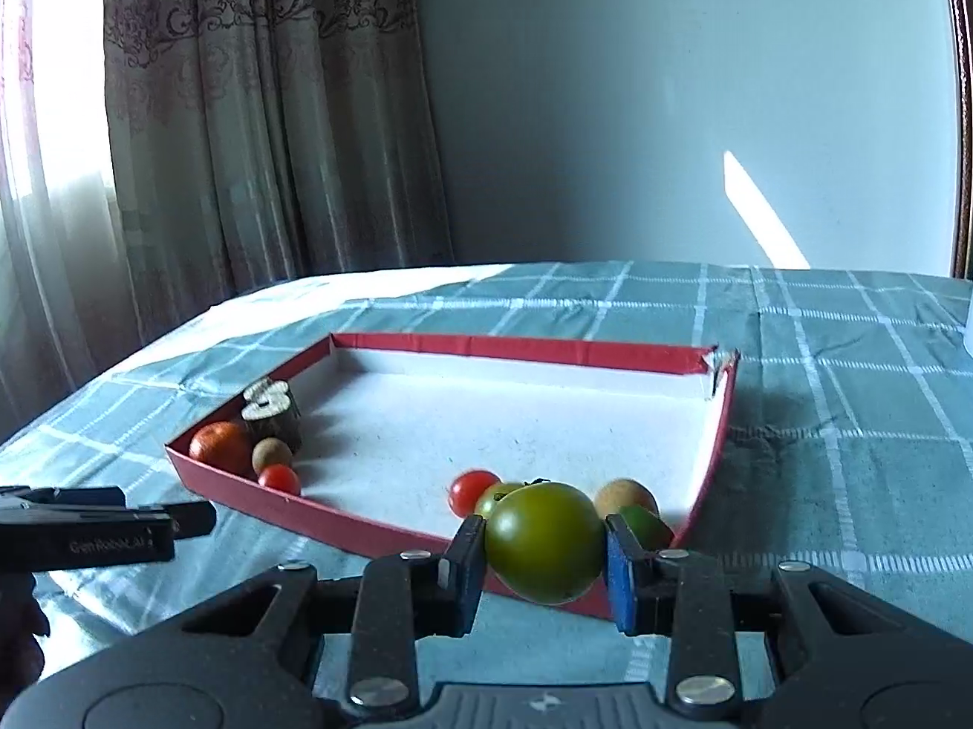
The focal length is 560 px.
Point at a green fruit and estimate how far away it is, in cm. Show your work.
Position in the image: (547, 536)
Opposite edges: (544, 482), (544, 603)
Size in the image = 603 - 482 = 121 px
Actual size ≈ 2.8 cm
Depth = focal length * actual size / size in the image = 560 * 2.8 / 121 = 13.0 cm
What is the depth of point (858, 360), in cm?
38.0
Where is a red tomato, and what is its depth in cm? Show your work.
Position in the image: (468, 485)
Opposite edges: (451, 509), (485, 471)
Size in the image = sqrt((485 - 451)^2 + (509 - 471)^2) = 51 px
Actual size ≈ 2.5 cm
Depth = focal length * actual size / size in the image = 560 * 2.5 / 51 = 27.5 cm
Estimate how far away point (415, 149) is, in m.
1.322
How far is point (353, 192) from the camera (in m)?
1.191
